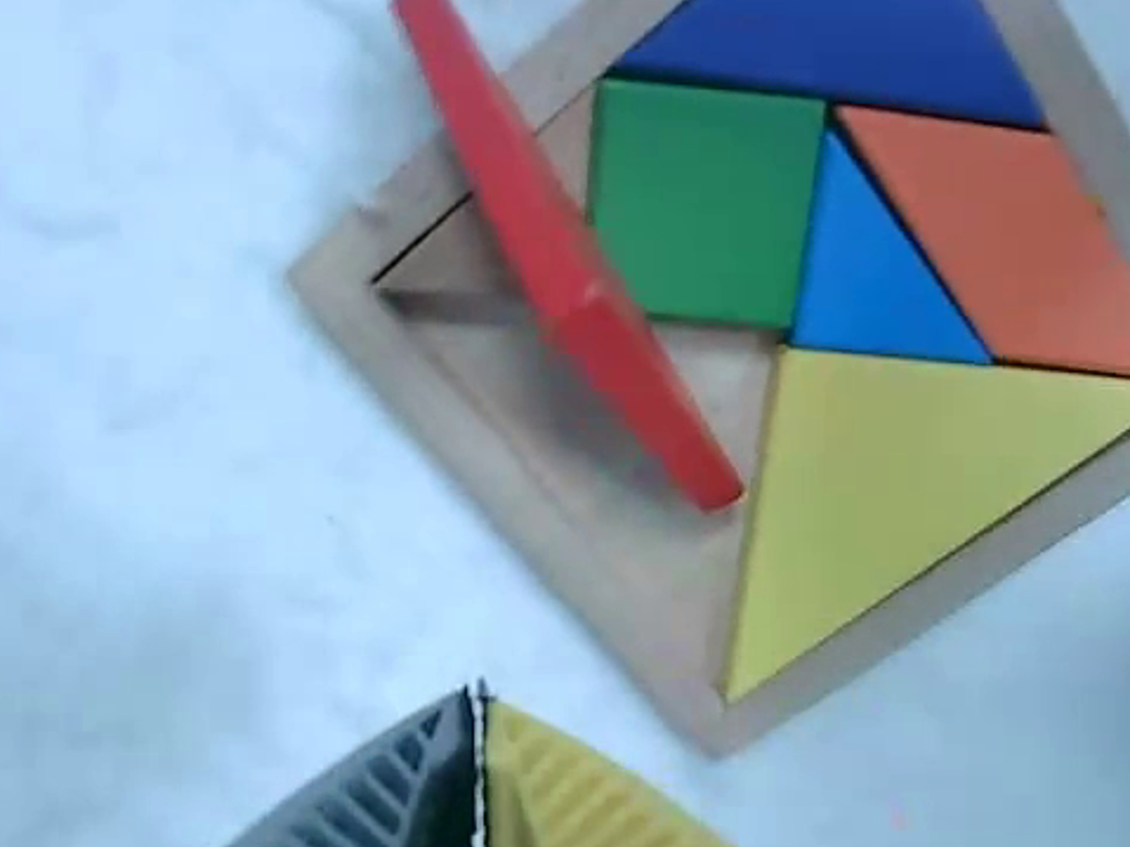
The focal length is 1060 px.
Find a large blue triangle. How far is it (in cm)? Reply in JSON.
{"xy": [833, 34], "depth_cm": 16.3}
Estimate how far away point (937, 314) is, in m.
0.18
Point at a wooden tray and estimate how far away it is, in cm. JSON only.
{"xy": [501, 473], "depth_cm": 19.8}
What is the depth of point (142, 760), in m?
0.23
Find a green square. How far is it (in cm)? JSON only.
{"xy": [704, 199], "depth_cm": 17.2}
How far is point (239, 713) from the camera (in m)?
0.22
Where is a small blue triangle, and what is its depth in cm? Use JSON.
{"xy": [869, 286], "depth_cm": 17.8}
